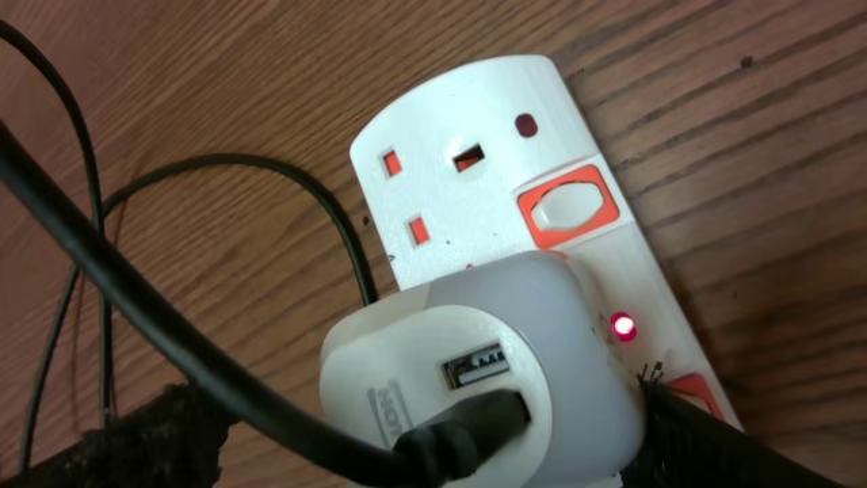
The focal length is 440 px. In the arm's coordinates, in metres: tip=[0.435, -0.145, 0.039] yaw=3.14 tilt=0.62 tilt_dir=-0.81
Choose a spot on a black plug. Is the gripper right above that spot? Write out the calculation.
Black plug: pixel (455, 441)
Where the gripper would land: (428, 403)
Gap right in the picture ≈ 0.019 m
Gap up in the picture ≈ 0.007 m, after correcting for the viewing angle (in raw pixels, the point is below the landing spot)
Picture right, in the arm's axes = (cos(yaw), sin(yaw)) = (cos(3.14), sin(3.14)) = (-1.000, 0.002)
Picture up, in the arm's axes = (-sin(yaw), cos(yaw)) = (-0.002, -1.000)
Move = gap right × picture right + gap up × picture up = 0.019 × (-1.000, 0.002) + 0.007 × (-0.002, -1.000) = (-0.019, -0.007) m
Goal = tip + move = (0.435, -0.145) + (-0.019, -0.007) = (0.416, -0.152) m
Distance to move = √((-0.019)² + (-0.007)²) = 0.02025 m
Lined up (within 0.02 m)? 0.02025 ≥ 0.02, so no
